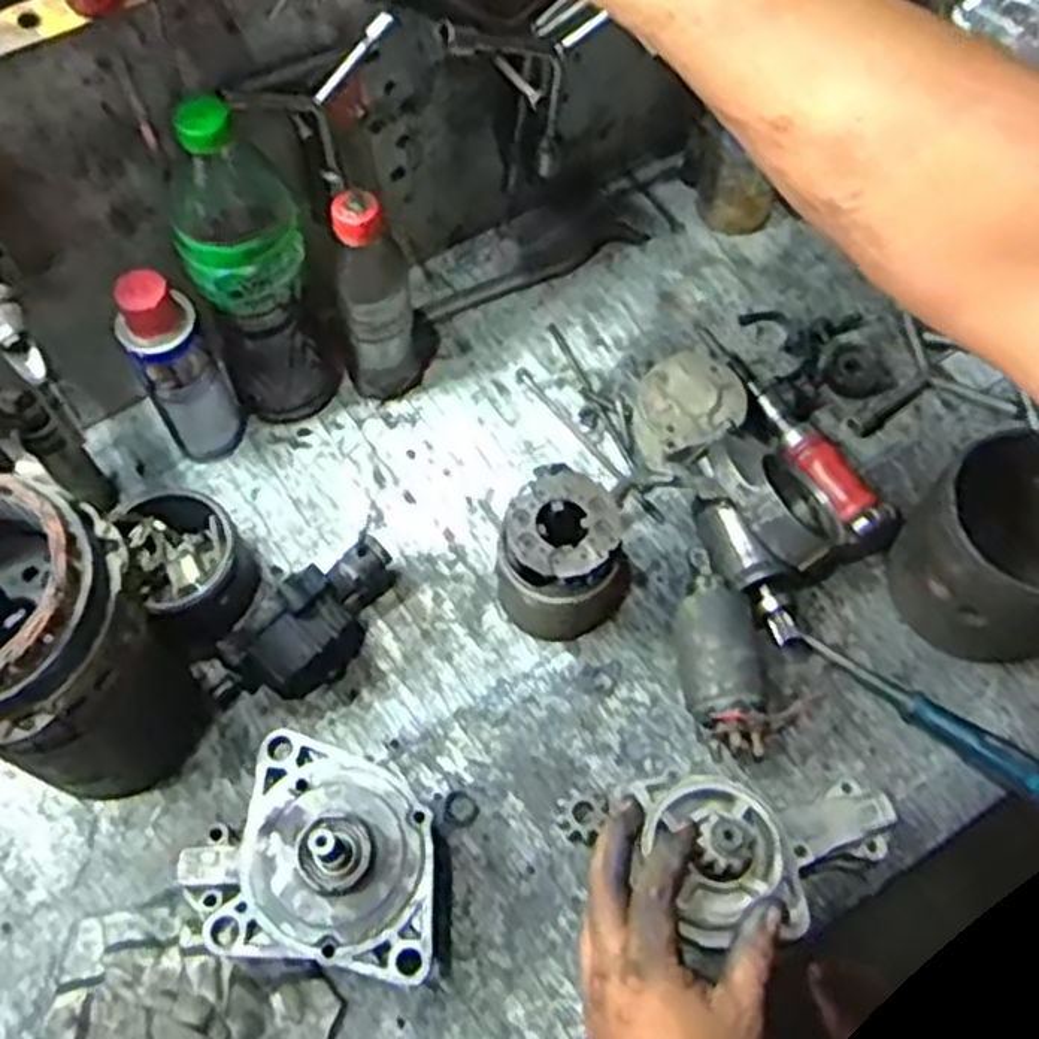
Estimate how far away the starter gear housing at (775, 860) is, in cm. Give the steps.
Endpoints: (638, 848), (887, 848)
Physical size ≈ 14.2 cm
Apparent size = 887 − 638 = 249 px
Focal length ≈ 1050 px
Depth = focal length × physical size / apparent size = 1050 × 14.2 / 249 = 59.9 cm
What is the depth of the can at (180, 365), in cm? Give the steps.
Endpoints: (130, 270), (225, 457)
Physical size ≈ 14.3 cm
Apparent size = √((225 − 130)² + (457 − 270)²) = 210 px
Depth = focal length × physical size / apparent size = 1050 × 14.3 / 210 = 71.5 cm
